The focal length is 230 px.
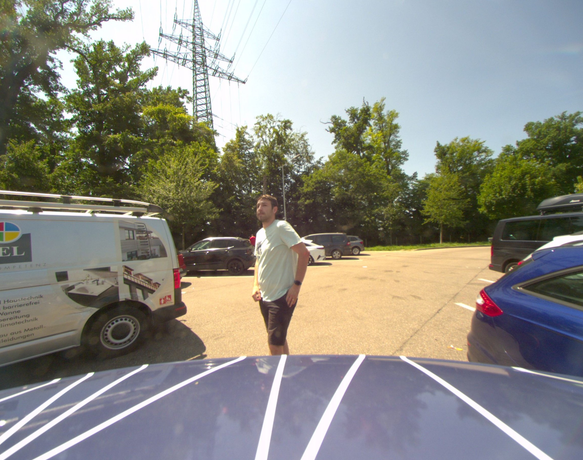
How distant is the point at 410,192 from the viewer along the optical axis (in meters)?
36.5

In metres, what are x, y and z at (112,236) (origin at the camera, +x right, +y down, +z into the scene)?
(-2.42, 0.09, 3.04)

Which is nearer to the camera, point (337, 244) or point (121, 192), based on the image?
point (337, 244)

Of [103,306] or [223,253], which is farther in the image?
[223,253]

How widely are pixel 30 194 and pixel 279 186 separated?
918 inches

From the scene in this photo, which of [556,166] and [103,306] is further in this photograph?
[556,166]

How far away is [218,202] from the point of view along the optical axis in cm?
2303

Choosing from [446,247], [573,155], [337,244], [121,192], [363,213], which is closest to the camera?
[337,244]

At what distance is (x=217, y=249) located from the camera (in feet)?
31.3

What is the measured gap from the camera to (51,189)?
11.8m

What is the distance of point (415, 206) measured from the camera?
34040 millimetres

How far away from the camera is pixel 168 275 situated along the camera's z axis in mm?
3443

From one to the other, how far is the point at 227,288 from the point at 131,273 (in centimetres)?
473

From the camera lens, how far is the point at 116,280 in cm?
293

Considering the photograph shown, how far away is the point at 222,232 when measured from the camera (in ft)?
73.9

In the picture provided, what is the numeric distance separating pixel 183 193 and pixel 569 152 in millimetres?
70146

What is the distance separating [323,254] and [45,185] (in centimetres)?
1476

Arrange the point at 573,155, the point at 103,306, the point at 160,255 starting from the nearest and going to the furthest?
1. the point at 103,306
2. the point at 160,255
3. the point at 573,155

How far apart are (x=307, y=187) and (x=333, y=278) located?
67.3 ft

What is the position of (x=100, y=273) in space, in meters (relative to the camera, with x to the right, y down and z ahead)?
(-2.42, 0.55, 2.82)

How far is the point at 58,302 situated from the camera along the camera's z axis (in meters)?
2.51

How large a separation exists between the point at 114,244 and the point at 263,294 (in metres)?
2.40

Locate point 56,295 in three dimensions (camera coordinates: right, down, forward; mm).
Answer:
(-2611, 727, 2451)
